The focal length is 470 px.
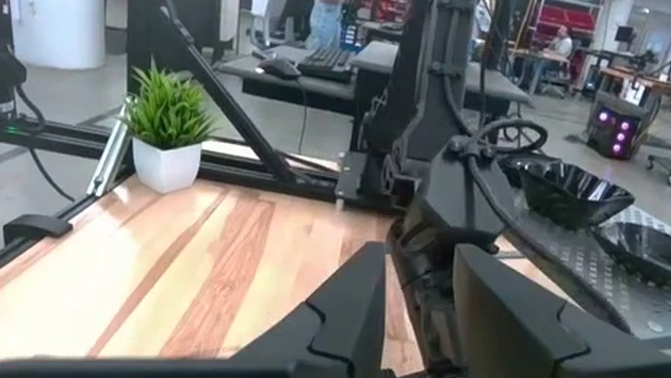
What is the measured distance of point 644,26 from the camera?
421.5cm

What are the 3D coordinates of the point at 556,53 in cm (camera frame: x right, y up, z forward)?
(220.9, 135.3, 443.5)

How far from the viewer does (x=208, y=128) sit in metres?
0.673

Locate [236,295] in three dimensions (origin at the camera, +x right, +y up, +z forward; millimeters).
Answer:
(-100, -109, 489)

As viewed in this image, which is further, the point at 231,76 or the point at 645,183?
the point at 645,183

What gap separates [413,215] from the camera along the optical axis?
318 mm

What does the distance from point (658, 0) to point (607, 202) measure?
497.9cm

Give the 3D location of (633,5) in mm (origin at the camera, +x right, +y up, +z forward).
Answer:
(2874, 1770, 4193)

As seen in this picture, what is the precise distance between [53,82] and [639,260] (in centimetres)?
425.1

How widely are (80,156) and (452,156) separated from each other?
25.02 inches

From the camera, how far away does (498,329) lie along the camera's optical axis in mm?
75

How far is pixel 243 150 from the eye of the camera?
2.715ft

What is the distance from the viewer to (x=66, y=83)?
3.765 meters

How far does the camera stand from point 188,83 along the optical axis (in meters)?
0.655

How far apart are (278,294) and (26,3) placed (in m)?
4.199

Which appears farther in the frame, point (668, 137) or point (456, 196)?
point (668, 137)

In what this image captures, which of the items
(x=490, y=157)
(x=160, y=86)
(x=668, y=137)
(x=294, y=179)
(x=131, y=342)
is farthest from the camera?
(x=668, y=137)

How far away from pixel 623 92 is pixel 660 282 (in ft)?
16.147

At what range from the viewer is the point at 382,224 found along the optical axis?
686 mm

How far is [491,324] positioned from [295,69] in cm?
119.7

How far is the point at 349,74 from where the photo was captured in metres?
1.241

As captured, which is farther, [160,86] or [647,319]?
[160,86]

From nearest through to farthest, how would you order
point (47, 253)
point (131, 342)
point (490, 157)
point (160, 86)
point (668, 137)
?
1. point (490, 157)
2. point (131, 342)
3. point (47, 253)
4. point (160, 86)
5. point (668, 137)
